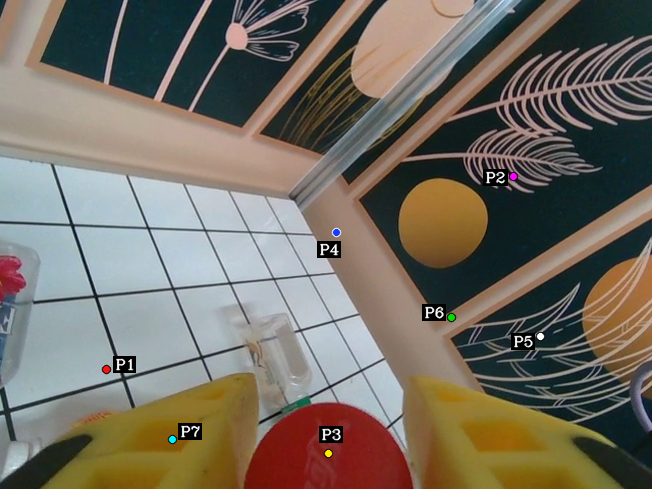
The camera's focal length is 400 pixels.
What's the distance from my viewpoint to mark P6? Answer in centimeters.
78.2

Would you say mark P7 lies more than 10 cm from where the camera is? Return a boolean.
False

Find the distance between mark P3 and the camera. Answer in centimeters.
8.2

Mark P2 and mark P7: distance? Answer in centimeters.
76.3

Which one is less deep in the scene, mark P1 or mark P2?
mark P1

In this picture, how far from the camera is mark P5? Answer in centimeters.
69.5

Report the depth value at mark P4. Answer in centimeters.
93.1

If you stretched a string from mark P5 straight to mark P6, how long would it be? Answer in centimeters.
15.6

